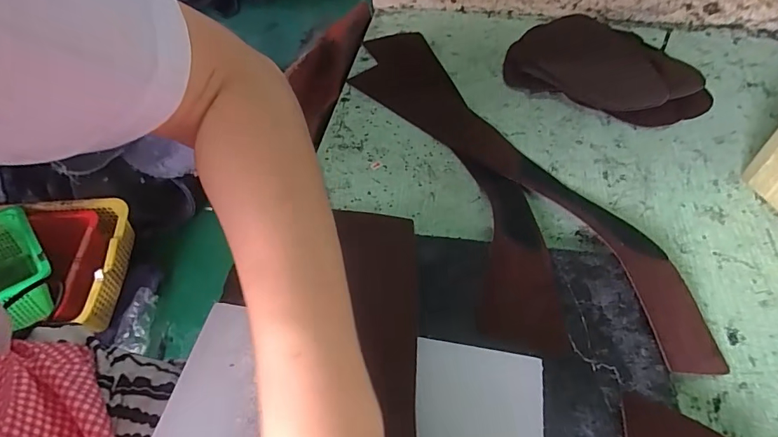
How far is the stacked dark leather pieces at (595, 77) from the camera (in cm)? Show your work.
Edges: (512, 43), (712, 104)
True size ≈ 22.9 cm
Size in pixels = √((712 - 512)² + (104 - 43)²) = 209 px
Focal length ≈ 430 px
Distance = focal length · true size / size in pixels = 430 · 22.9 / 209 = 47.1 cm
